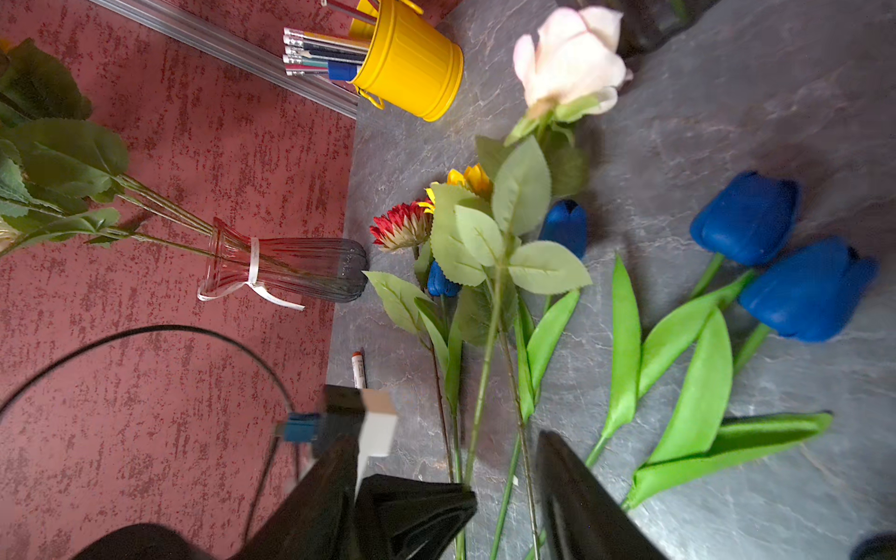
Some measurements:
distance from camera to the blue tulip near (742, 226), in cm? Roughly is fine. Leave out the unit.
15
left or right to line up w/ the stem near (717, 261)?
right
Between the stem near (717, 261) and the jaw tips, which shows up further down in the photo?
the jaw tips
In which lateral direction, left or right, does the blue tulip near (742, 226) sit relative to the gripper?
right
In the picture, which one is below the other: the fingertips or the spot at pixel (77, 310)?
the fingertips
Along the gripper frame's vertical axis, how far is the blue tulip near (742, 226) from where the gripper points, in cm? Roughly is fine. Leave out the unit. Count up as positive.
+4
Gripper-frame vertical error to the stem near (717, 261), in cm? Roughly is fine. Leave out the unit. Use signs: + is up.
+2
